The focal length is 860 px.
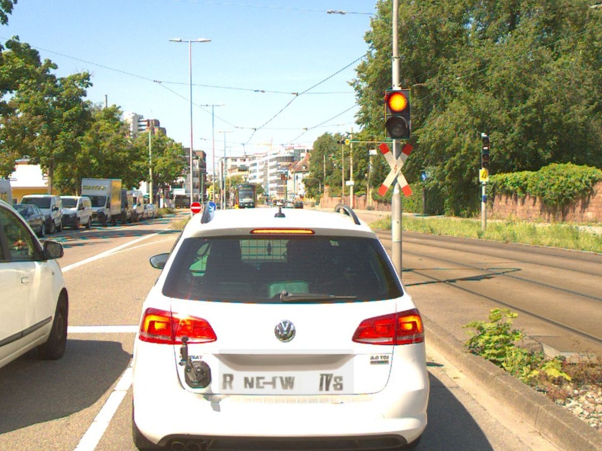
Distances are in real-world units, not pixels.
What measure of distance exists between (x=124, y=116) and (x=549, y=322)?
66423mm

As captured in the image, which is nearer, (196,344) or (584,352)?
(196,344)

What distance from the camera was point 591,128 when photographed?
55132 millimetres

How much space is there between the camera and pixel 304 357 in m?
4.45

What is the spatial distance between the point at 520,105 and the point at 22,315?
47128 millimetres

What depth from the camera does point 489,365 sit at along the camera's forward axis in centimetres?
743

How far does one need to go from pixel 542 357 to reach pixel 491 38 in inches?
1910

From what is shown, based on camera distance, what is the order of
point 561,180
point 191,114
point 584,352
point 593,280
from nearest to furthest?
point 584,352, point 593,280, point 561,180, point 191,114

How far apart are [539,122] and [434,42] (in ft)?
33.0

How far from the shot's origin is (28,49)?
122 feet

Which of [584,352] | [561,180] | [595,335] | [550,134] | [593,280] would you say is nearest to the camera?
[584,352]

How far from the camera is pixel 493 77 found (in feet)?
165

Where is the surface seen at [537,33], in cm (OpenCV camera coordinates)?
(1467, -1139, 5357)

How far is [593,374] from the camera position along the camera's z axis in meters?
7.56

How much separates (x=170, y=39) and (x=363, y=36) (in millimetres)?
17265

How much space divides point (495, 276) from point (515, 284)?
1347 millimetres

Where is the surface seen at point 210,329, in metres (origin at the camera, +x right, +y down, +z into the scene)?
(-0.48, 0.52, 4.48)

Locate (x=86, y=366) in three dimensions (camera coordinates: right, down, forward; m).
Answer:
(-1.95, 1.23, 7.77)

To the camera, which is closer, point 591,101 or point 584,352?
point 584,352

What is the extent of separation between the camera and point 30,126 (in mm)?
45546

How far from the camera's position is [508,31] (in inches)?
2251

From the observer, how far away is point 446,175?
53.7m

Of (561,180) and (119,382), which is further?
(561,180)
